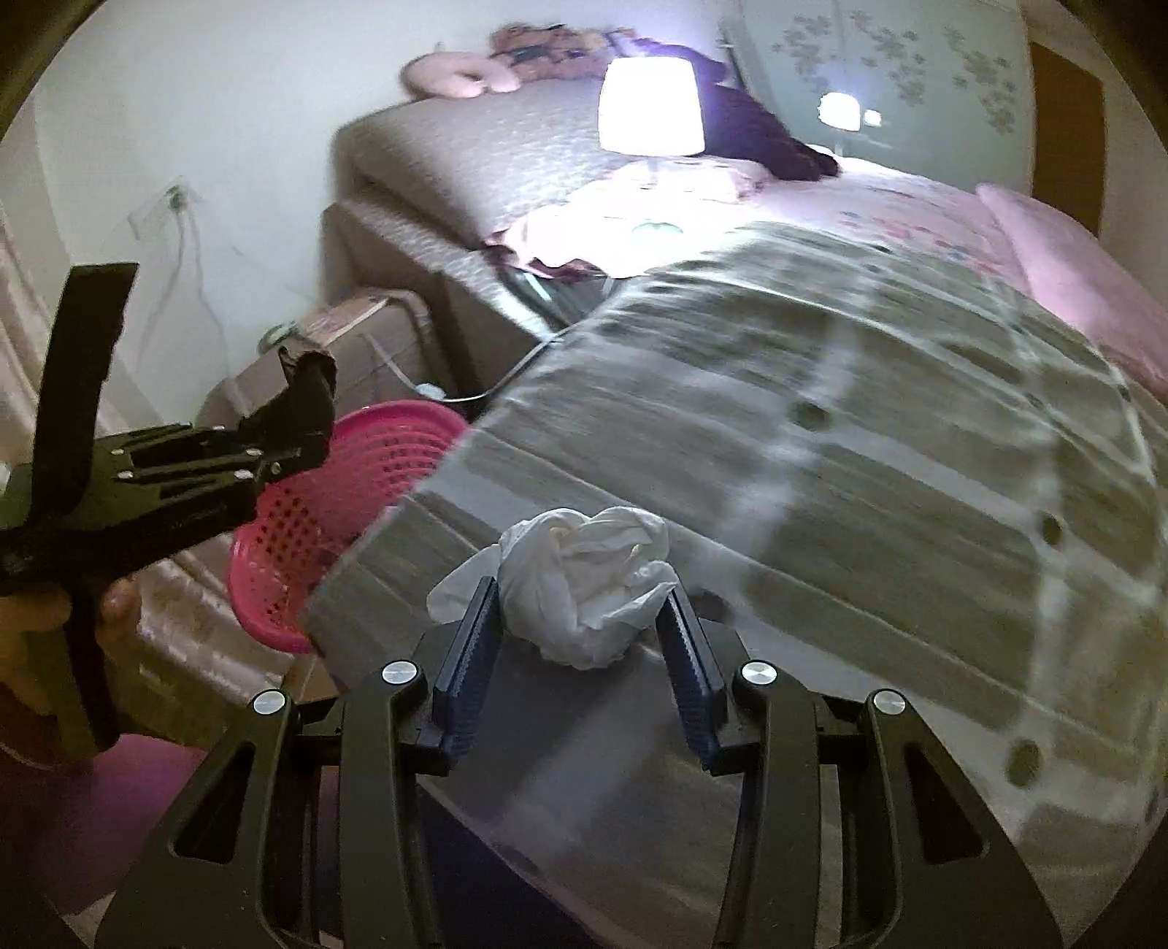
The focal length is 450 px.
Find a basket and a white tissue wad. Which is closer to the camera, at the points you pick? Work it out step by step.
Basket: at (383, 450), depth ~ 34.8 cm
White tissue wad: at (582, 585), depth ~ 11.1 cm
Depths: 11.1 < 34.8
Closer to the camera: white tissue wad
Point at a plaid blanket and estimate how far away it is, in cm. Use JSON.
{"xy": [914, 482], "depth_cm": 13.9}
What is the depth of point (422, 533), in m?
0.16
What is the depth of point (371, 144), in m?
0.77
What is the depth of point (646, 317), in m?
0.23
